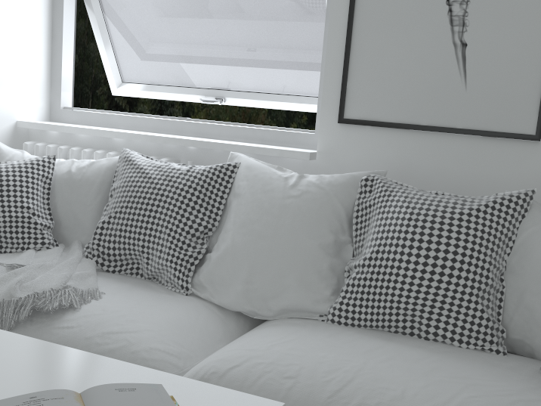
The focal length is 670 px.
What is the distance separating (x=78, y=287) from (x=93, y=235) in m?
0.35

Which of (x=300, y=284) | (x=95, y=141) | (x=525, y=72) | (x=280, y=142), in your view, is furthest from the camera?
(x=95, y=141)

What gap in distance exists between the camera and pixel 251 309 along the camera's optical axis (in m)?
2.05

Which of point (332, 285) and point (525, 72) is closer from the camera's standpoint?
point (332, 285)

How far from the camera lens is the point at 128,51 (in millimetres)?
3407

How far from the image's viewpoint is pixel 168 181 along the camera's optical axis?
2.33 metres

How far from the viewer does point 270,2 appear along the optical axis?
2.94 m

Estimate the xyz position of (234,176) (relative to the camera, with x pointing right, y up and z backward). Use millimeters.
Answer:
(-125, 92, -2343)

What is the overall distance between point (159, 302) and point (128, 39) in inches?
69.4

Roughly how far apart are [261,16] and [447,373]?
75.4 inches

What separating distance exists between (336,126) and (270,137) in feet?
1.18

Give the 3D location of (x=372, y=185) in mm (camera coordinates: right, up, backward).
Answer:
(325, 55, -2141)

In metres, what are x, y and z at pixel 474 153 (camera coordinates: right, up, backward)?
(0.72, 0.18, -2.35)

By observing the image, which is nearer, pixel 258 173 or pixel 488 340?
pixel 488 340

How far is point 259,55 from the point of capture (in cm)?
311

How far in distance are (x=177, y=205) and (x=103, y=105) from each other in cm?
638

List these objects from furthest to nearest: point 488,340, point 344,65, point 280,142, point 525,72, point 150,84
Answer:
point 150,84, point 280,142, point 344,65, point 525,72, point 488,340

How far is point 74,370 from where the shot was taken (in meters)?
1.34

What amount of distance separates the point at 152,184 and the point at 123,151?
30cm

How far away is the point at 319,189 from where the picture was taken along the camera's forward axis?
2148 mm

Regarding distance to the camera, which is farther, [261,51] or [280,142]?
[261,51]

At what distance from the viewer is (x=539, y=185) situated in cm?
227

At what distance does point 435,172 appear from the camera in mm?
2411
